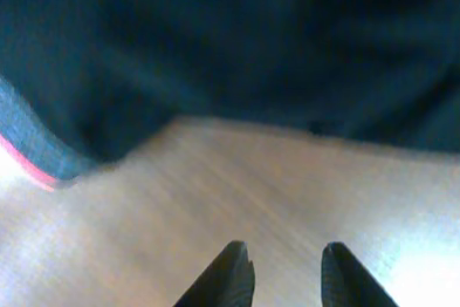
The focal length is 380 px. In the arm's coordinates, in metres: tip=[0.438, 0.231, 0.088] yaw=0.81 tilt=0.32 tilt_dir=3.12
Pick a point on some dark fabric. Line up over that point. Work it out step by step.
Dark fabric: pixel (338, 25)
Where the gripper would land: (327, 158)
Gap right in the image ≈ 0.003 m
Gap up in the image ≈ 0.062 m
Image right, in the arm's axes = (cos(yaw), sin(yaw)) = (cos(0.81), sin(0.81)) = (0.689, 0.724)
Image up, in the arm's axes = (-sin(yaw), cos(yaw)) = (-0.724, 0.689)
Move = gap right × image right + gap up × image up = 0.003 × (0.689, 0.724) + 0.062 × (-0.724, 0.689) = (-0.043, 0.045) m
New position = tip + move = (0.438, 0.231) + (-0.043, 0.045) = (0.395, 0.276) m
Distance to move = √((-0.043)² + 0.045²) = 0.062 m
Lined up before the move (within 0.02 m)? 0.062 ≥ 0.02, so no
